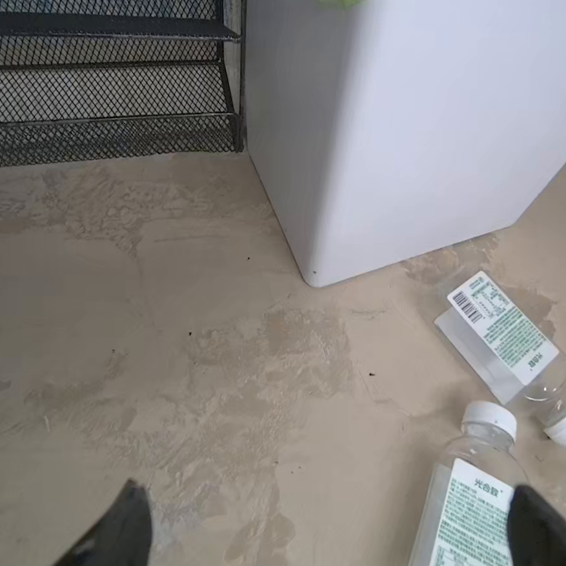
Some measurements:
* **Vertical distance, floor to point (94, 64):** 0.083 meters.
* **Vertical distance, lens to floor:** 0.356 meters.
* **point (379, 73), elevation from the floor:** 0.227 meters.
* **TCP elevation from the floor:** 0.251 meters.
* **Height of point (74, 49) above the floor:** 0.095 meters.
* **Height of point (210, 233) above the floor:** 0.000 meters.
